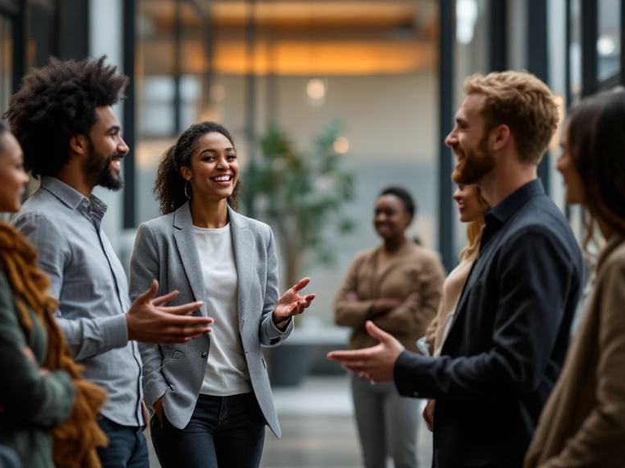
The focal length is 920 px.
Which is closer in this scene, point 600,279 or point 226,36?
point 600,279

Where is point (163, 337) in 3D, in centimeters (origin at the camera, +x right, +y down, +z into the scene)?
(-37, 26, 226)

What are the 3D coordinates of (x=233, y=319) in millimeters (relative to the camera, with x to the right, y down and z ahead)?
(-259, 284, 3030)

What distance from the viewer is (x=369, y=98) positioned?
37.9 feet

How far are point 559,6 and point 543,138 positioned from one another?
494 centimetres

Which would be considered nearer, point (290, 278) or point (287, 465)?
point (287, 465)

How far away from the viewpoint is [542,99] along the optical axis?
2.26 metres

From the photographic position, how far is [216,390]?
9.64ft

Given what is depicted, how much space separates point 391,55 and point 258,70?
5.52ft

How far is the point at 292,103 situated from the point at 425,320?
7.09 metres

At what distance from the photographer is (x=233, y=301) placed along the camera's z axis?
305 cm

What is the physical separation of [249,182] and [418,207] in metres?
2.09

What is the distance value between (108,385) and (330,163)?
8.97m

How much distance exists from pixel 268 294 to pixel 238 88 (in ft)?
28.4

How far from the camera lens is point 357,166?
1145cm

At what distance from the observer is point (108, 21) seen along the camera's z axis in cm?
728

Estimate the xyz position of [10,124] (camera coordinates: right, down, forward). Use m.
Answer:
(-0.84, -0.30, 2.51)

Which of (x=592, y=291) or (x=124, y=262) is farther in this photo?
(x=124, y=262)

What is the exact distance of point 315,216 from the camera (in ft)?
36.2

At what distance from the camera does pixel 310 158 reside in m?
11.3

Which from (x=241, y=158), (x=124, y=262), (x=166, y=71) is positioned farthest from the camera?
(x=241, y=158)

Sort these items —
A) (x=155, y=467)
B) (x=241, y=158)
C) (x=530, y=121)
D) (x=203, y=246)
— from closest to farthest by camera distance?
1. (x=530, y=121)
2. (x=203, y=246)
3. (x=155, y=467)
4. (x=241, y=158)

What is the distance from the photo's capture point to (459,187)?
11.4 feet
